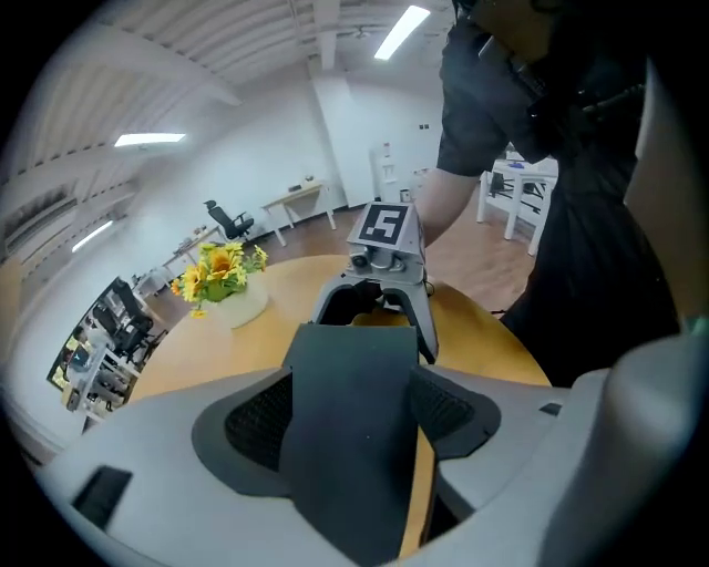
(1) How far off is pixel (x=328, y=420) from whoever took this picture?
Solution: ~10 cm
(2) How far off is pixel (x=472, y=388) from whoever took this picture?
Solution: ~6 cm
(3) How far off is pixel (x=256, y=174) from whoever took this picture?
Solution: ~247 cm
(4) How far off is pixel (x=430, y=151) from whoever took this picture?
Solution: ~251 cm
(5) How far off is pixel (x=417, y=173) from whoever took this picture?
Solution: ~269 cm
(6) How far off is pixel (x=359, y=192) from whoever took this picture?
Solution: ~280 cm
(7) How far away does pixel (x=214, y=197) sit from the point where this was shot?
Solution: ~246 cm
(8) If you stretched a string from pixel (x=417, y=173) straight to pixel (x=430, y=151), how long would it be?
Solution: ~53 cm
